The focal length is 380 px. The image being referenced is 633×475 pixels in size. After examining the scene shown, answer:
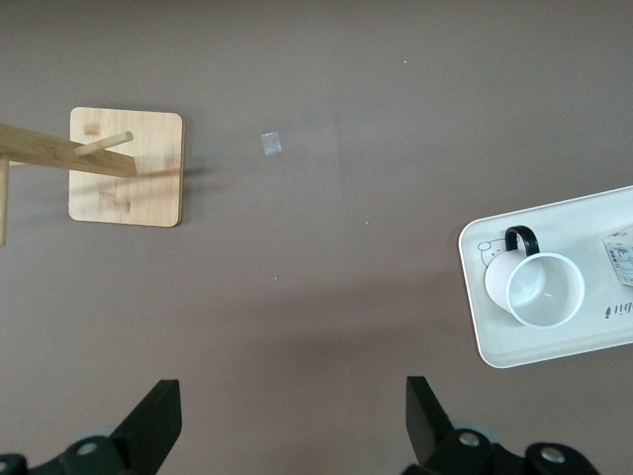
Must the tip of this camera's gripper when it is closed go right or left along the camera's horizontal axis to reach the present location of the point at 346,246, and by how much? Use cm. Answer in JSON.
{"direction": "right", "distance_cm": 4.9}

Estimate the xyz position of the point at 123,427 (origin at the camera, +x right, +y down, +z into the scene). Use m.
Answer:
(-0.060, 0.057, 0.117)

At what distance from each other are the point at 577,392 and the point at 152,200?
0.672 metres

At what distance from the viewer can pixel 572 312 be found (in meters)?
0.463

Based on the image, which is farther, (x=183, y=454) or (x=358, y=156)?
(x=183, y=454)

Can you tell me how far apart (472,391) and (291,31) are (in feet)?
1.886

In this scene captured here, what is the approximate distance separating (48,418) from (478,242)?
27.33 inches

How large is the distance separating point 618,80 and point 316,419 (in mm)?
637

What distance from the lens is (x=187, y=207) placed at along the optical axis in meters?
0.552

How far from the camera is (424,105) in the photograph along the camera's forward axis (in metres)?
0.530

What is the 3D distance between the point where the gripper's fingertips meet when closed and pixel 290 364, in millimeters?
418

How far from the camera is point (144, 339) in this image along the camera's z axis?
568 mm

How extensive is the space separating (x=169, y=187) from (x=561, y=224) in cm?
55.4

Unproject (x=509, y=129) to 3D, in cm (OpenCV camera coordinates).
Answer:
(26.4, -15.6, 52.8)

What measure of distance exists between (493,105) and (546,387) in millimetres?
411

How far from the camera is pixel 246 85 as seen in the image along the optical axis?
53.6cm

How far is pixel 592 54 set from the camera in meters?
0.518

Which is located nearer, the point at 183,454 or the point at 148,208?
the point at 148,208

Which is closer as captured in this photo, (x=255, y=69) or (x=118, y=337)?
(x=255, y=69)

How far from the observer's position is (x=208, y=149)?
1.786 feet

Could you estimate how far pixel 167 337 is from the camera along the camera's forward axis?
56.7 centimetres

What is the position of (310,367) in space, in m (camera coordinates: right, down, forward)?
(-0.014, 0.185, 0.563)

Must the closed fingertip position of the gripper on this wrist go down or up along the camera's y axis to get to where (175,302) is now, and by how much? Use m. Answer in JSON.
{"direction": "down", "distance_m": 0.027}

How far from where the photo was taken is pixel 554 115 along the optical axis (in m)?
0.525

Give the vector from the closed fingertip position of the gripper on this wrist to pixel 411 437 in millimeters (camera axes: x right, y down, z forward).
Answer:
(45, 11, -22)
